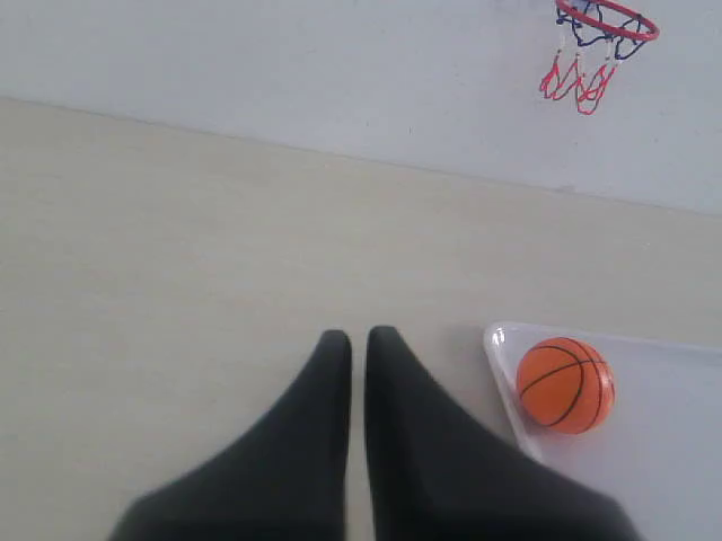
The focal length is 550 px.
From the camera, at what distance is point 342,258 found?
0.499 meters

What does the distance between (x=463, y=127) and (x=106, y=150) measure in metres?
0.405

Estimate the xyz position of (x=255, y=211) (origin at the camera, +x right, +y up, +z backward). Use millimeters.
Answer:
(-101, 33, -541)

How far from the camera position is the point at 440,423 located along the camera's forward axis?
7.8 cm

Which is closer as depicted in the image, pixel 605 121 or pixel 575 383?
pixel 575 383

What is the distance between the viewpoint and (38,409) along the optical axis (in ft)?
1.027

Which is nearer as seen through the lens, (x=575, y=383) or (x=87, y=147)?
(x=575, y=383)

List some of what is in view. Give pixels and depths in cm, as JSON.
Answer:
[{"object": "ball", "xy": [564, 384], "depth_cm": 34.7}]

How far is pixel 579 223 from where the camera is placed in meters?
0.657

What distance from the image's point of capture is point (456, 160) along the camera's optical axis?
70.4 centimetres

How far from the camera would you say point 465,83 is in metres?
0.648

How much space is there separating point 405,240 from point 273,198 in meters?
0.142

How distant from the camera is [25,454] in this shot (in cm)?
28.9

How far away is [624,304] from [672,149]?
28.4 centimetres

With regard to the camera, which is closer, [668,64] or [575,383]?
[575,383]

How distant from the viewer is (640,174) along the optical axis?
71.5 cm

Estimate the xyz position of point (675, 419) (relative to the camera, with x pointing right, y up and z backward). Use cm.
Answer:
(22.6, -12.5, -40.2)

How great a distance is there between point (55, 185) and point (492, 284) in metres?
0.410
